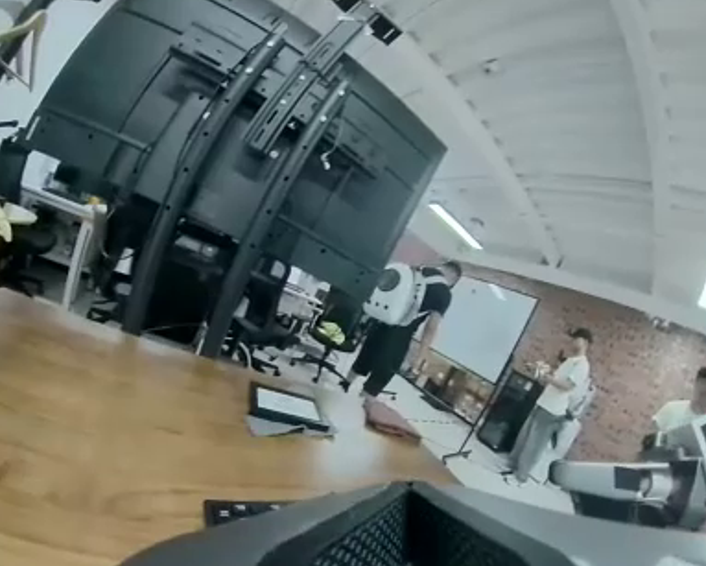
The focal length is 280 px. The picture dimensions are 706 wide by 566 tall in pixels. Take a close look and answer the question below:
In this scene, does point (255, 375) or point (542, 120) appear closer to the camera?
point (255, 375)

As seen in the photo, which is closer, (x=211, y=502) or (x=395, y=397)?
(x=211, y=502)

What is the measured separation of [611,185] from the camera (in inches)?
72.67

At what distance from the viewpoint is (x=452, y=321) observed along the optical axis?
2747 millimetres

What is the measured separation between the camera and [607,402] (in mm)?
2143

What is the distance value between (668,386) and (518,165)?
3001 mm

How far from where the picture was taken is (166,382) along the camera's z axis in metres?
0.42

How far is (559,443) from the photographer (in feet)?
6.82

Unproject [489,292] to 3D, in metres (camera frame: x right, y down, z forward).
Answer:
(1.347, 0.049, 2.579)

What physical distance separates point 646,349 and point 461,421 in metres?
2.52

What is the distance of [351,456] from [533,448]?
2.64m

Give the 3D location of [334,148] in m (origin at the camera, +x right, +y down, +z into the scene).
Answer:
(-0.059, -0.380, 0.795)

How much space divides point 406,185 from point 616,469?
39.53 inches

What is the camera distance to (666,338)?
1967 mm

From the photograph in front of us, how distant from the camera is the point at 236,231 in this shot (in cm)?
75.5

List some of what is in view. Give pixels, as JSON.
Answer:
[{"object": "keyboard", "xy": [242, 511]}]

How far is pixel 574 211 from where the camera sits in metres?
2.47

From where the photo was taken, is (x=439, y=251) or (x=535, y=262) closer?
(x=535, y=262)
